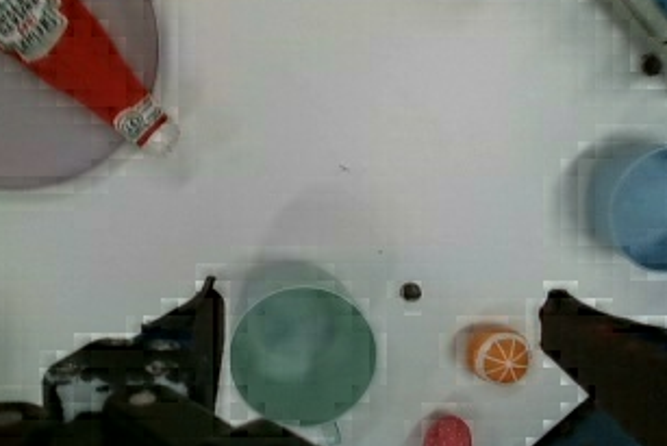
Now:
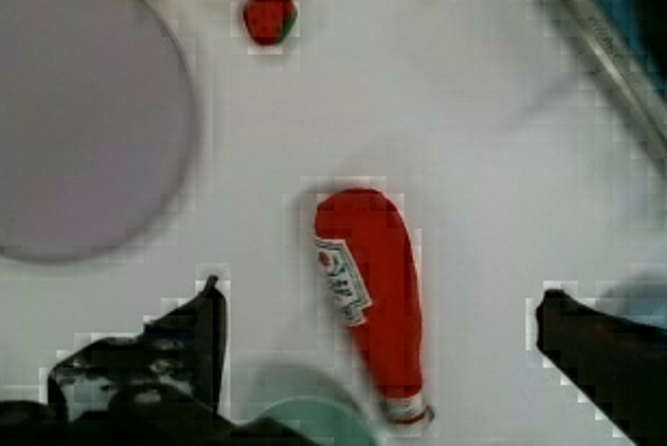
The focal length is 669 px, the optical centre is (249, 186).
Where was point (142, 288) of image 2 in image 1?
hidden
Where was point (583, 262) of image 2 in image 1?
hidden
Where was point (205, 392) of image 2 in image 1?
on the gripper
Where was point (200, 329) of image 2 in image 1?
on the gripper
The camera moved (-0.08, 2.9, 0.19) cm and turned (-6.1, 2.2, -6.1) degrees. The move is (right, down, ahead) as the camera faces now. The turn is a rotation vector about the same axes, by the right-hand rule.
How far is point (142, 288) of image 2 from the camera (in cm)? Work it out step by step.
Same point in image 1: hidden, so can't triangulate
Depth by eye ≈ 55.1 cm
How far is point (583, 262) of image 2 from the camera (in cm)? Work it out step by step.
Same point in image 1: hidden, so can't triangulate
Depth by eye ≈ 56.6 cm
